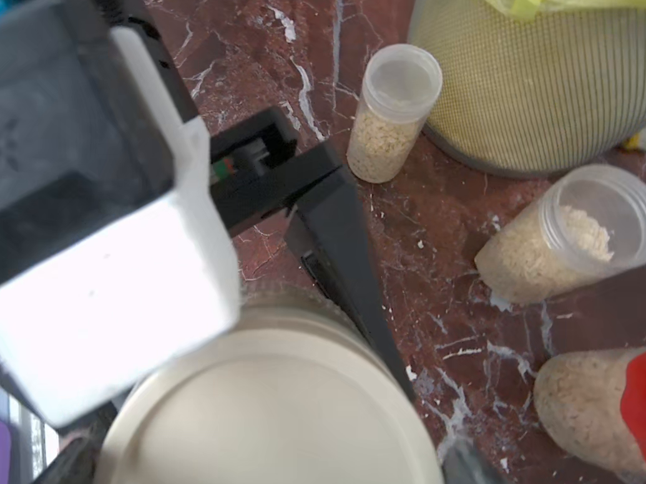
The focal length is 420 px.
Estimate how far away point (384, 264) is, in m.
0.39
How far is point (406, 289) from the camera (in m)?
0.38
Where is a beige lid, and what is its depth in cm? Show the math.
Pixel: (267, 480)
Edge pixels: (103, 448), (433, 448)
Span in pixels = 433 - 103 = 330 px
True span: about 7.3 cm
Depth = focal length * true span / span in pixels = 420 * 7.3 / 330 = 9.3 cm
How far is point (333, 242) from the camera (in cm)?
13.0
